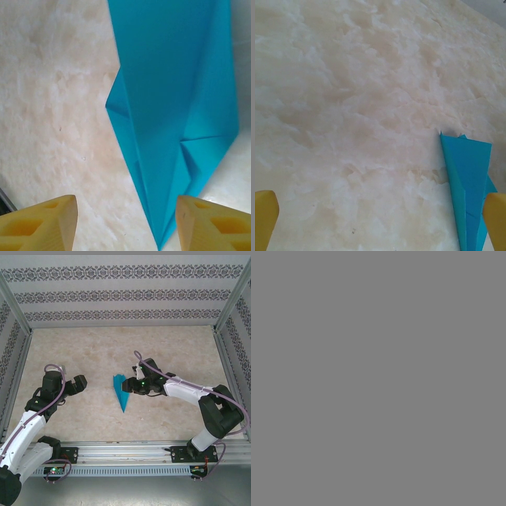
How far off is the plane at pixel x=468, y=172 from the hand's fingertips (cm)? Number only.
22.9
